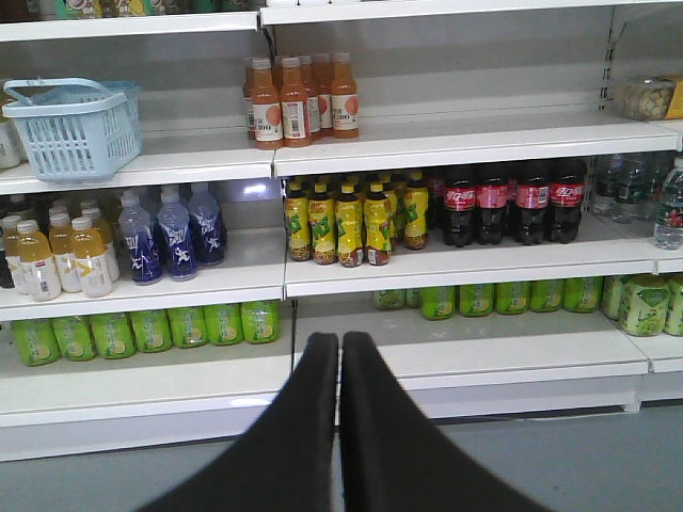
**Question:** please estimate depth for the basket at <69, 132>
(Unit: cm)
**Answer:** 101 cm

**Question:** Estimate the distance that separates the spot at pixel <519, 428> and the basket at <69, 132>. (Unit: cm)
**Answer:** 123 cm

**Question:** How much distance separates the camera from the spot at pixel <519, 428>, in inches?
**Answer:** 53 in

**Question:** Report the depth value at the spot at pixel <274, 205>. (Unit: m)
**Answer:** 1.54 m

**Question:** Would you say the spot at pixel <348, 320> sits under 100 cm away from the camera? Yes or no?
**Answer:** no

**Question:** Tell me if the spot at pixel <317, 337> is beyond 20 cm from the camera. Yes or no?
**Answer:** no

